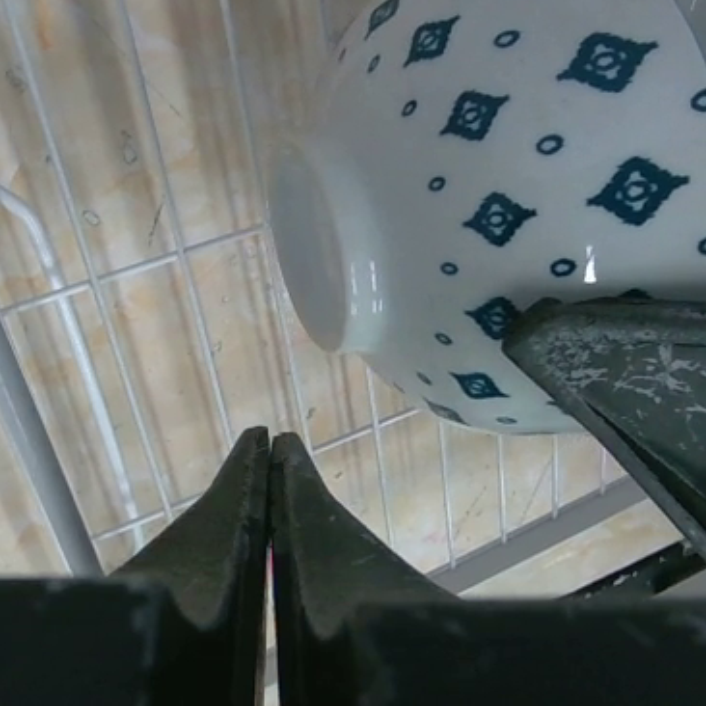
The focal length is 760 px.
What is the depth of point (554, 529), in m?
0.325
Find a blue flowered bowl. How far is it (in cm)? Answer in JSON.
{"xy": [514, 141], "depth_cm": 13.0}
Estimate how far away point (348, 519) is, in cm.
9.9
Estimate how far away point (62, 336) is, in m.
0.260
